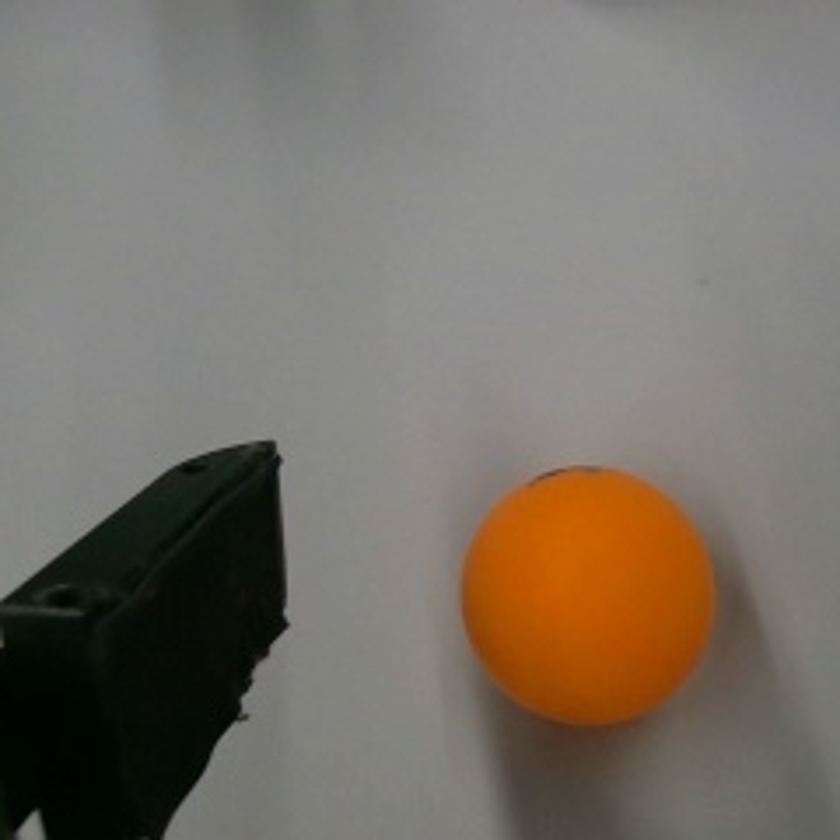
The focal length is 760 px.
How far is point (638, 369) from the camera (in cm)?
15.7
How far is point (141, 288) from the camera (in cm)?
18.0
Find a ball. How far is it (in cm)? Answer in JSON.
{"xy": [589, 589], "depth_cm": 11.0}
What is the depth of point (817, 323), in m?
0.157
